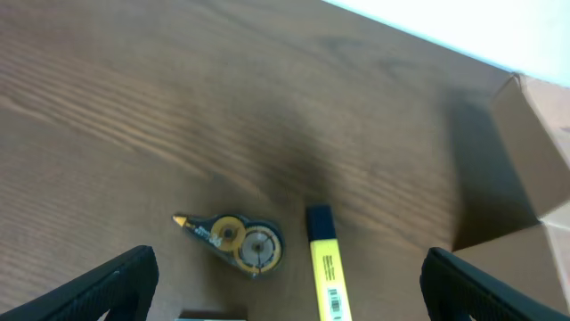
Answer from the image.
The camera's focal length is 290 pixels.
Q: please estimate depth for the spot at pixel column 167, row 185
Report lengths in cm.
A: 26 centimeters
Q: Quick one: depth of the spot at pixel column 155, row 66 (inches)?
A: 13 inches
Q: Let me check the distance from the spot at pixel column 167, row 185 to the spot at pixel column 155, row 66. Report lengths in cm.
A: 15 centimeters
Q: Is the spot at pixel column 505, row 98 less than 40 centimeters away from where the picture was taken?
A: yep
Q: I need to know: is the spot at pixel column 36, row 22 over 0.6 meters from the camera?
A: nope
